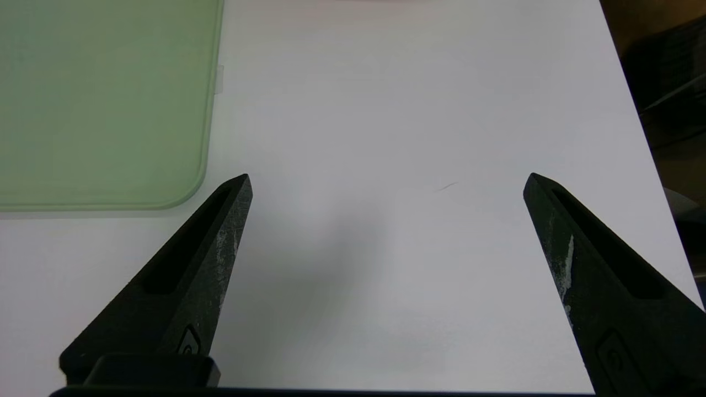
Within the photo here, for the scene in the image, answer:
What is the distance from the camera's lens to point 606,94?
35.1 cm

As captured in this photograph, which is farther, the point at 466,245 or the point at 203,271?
the point at 466,245

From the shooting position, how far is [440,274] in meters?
0.28

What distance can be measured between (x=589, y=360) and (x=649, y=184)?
0.32m

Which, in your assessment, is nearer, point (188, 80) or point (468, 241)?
point (468, 241)

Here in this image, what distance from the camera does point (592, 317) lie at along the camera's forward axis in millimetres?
81

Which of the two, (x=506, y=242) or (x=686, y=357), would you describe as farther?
(x=506, y=242)

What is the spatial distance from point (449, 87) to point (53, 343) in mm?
370

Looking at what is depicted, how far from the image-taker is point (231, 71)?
0.32 m

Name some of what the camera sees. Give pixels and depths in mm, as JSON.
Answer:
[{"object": "green tray", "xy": [99, 99], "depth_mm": 301}]

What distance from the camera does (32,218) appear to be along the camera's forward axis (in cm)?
26.6

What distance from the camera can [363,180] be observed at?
0.980 ft

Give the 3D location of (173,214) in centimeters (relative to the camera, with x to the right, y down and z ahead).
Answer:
(-14.1, 1.0, 27.6)

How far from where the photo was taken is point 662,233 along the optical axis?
306 millimetres

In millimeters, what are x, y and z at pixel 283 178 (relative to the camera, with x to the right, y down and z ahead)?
(-60, -18, 293)

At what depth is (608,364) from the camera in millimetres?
75

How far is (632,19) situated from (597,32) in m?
1.56

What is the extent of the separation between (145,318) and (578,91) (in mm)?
406
